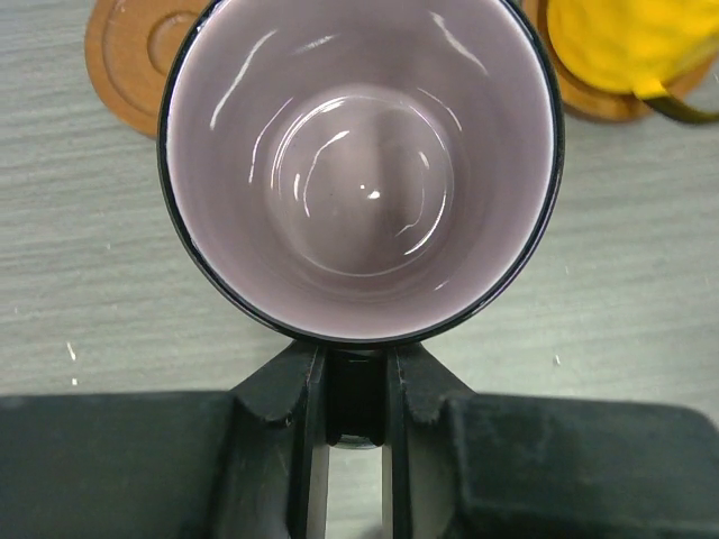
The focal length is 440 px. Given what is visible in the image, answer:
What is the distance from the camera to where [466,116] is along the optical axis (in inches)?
4.74

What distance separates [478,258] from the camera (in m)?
0.108

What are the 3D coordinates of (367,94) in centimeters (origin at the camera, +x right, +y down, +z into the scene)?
(0.2, -5.3, 13.1)

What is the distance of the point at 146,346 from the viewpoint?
0.814ft

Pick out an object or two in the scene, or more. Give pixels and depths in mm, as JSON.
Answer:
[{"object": "purple cup", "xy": [360, 168], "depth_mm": 136}, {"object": "darker coaster", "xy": [129, 56], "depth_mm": 247}]

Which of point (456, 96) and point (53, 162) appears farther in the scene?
point (53, 162)

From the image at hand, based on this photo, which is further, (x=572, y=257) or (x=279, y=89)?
(x=572, y=257)

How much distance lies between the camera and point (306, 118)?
132 mm

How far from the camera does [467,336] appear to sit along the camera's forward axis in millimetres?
243

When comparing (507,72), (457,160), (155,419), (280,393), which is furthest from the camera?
(457,160)

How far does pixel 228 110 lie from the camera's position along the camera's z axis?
0.111 metres

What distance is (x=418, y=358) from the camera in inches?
3.96

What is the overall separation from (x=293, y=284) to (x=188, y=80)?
0.056 m

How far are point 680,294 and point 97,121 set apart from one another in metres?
0.346

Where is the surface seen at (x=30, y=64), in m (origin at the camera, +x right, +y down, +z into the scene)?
(-0.195, -0.122, 0.258)

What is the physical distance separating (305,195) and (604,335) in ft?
0.636

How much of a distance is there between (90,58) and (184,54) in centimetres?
20.3

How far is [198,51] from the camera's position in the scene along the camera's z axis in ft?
0.315
